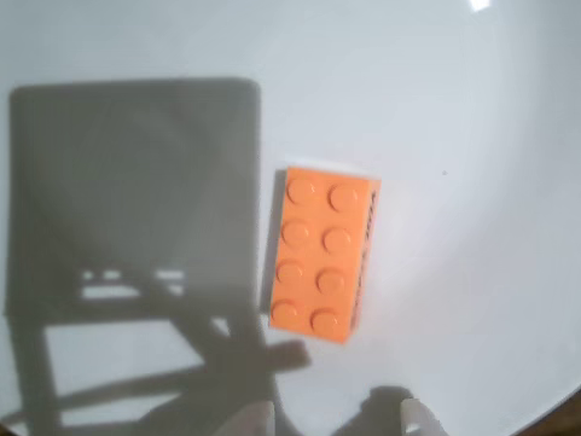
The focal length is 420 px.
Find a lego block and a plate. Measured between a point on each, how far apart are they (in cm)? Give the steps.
Lego block: pixel (323, 254), depth ≈ 9.3 cm
Plate: pixel (575, 129), depth ≈ 9.1 cm
Difference across the image ≈ 6.1 cm
Depth difference = 9.3 - 9.1 = 0.2 cm
Total distance = sqrt(difference across the image^2 + depth difference^2) = sqrt(6.1^2 + 0.2^2) = 6.1 cm
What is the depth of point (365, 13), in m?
0.10
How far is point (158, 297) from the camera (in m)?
0.10
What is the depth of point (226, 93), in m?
0.11
